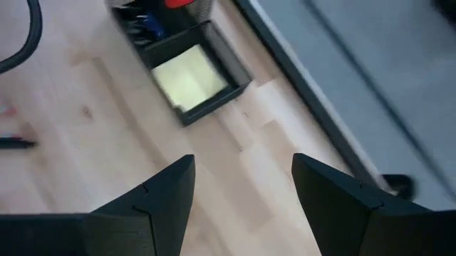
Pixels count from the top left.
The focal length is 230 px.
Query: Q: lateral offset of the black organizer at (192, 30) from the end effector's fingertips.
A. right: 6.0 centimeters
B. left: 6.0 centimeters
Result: B.
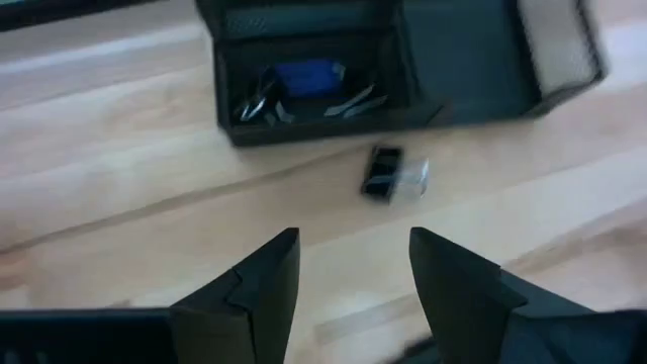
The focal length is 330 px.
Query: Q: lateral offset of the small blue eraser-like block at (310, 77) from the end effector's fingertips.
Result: Left: 2.0 centimeters.
